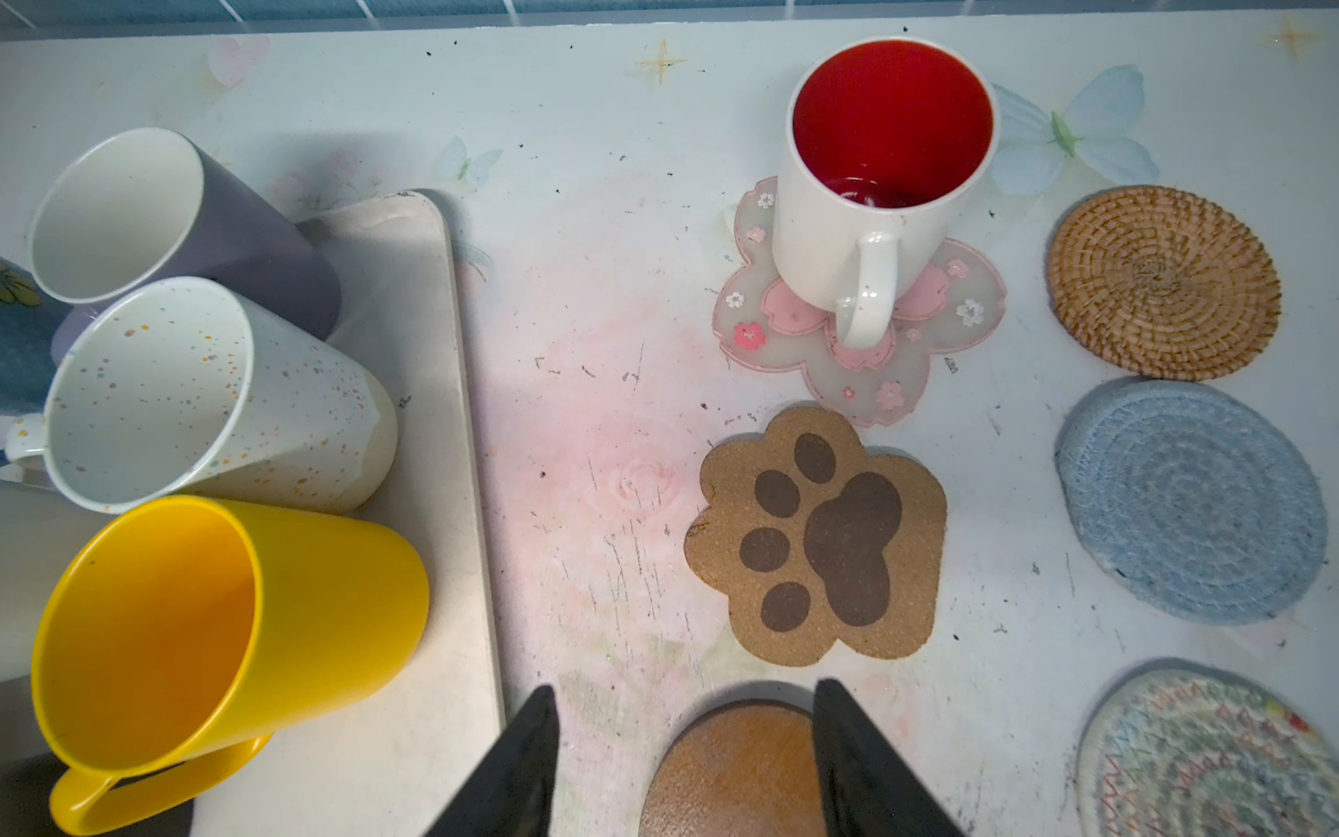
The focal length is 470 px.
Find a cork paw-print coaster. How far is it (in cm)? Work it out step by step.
Pixel: (816, 538)
Edges: (693, 523), (941, 554)
Apparent size = √((941 - 693)² + (554 - 523)²) = 250 px
Real size ≈ 12.0 cm
Depth = focal length × real size / apparent size = 470 × 12.0 / 250 = 22.6 cm
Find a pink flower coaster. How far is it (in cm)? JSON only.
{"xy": [778, 335], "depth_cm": 26.7}
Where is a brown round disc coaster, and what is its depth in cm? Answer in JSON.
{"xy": [1160, 271], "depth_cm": 25.1}
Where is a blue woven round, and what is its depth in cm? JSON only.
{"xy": [1192, 492], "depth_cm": 22.1}
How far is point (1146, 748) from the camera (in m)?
0.20
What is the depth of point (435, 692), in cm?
23.8
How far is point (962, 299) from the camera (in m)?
0.26
